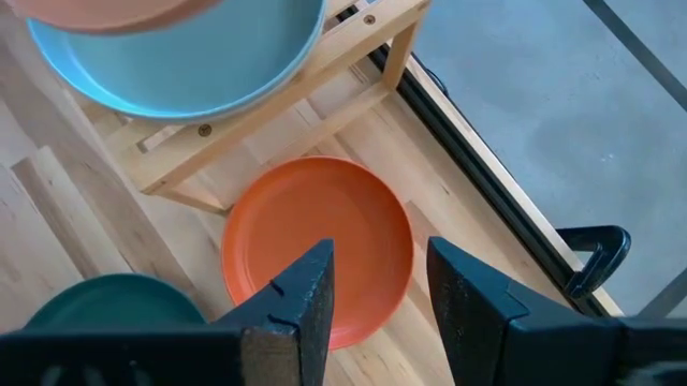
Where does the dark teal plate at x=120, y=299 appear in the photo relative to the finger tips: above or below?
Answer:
Below
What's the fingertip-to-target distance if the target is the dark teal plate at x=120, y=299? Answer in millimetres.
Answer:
359 mm
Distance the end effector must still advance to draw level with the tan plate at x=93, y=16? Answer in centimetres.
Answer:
7.0 cm
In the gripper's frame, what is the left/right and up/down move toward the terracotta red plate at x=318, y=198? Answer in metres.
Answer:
0.046 m left and 0.085 m down
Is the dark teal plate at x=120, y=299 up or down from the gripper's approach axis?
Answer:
Down
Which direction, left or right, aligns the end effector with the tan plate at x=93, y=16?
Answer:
Left
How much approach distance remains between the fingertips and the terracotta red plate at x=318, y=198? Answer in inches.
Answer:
10.3 in
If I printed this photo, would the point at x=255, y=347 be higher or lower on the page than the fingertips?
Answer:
Lower
